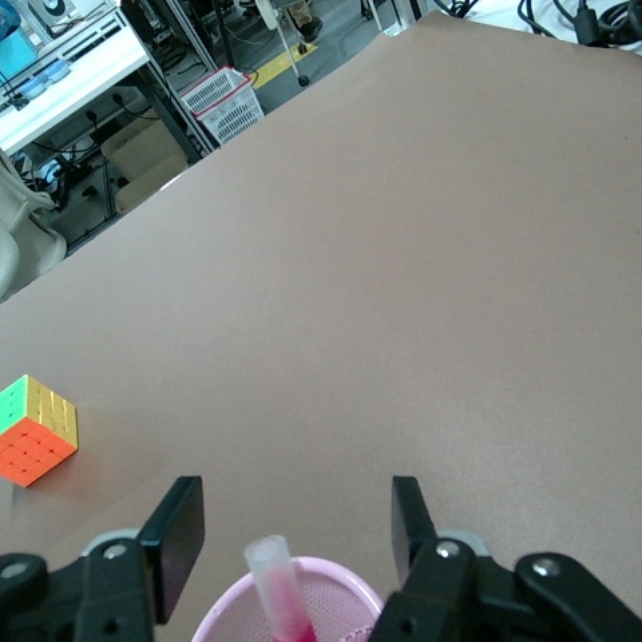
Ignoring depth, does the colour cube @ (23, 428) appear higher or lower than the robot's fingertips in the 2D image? Higher.
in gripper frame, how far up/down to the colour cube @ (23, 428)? Down 4.5 cm.
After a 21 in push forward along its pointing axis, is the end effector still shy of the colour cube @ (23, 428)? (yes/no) No.
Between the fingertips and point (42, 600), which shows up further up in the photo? The fingertips.
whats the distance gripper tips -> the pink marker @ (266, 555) 2.7 cm.
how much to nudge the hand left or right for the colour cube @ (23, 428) Left 24.4 cm.
